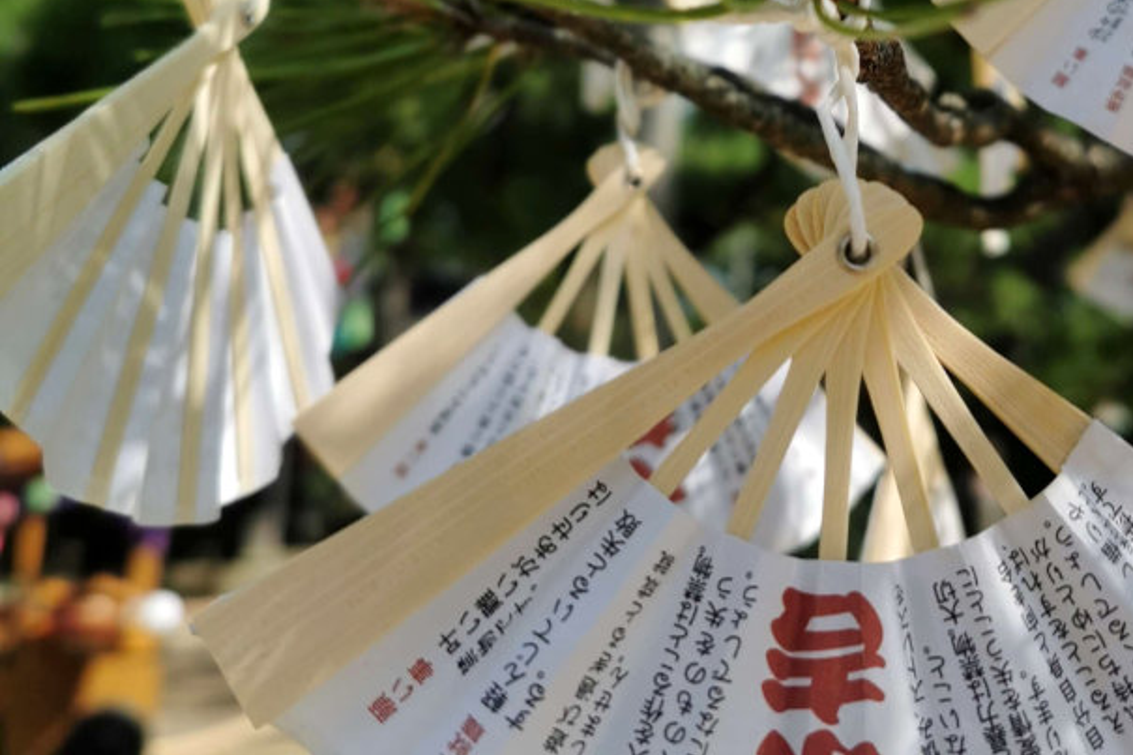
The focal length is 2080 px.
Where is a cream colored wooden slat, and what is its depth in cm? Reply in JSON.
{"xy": [497, 493], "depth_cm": 25.6}
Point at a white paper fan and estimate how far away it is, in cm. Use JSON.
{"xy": [538, 370], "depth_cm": 37.5}
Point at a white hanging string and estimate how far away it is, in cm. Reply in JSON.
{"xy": [851, 109], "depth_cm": 26.3}
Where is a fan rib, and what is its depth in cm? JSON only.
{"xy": [152, 296], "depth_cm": 31.4}
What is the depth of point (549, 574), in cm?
26.0
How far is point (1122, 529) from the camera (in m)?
0.262
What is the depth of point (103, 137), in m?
0.294
